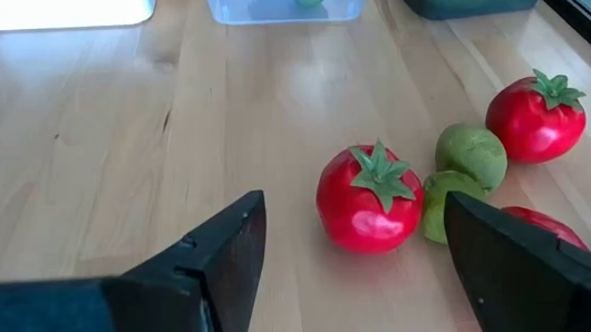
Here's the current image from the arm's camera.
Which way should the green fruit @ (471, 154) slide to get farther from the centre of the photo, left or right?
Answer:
right
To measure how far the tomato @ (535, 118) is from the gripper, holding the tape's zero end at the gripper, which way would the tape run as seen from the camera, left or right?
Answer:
right
